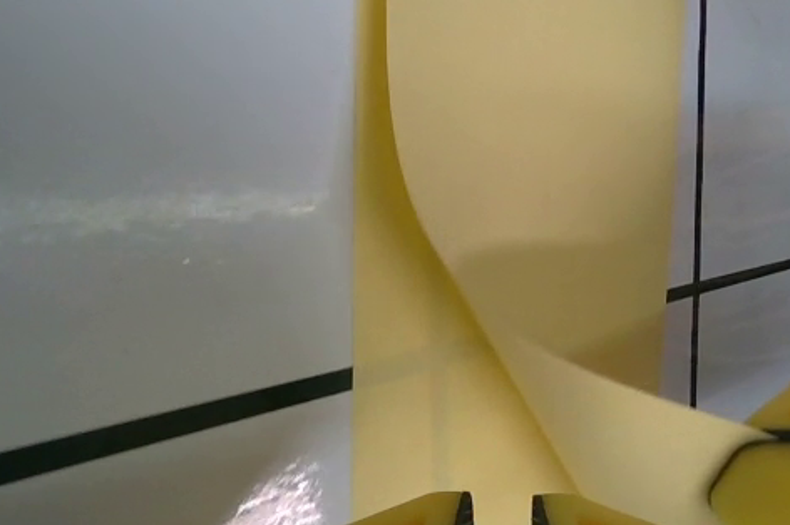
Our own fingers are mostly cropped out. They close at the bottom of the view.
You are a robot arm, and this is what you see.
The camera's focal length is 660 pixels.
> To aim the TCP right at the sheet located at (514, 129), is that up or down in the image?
up
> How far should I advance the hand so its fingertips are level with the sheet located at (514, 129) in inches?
2.5
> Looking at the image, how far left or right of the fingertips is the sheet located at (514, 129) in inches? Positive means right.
0.1
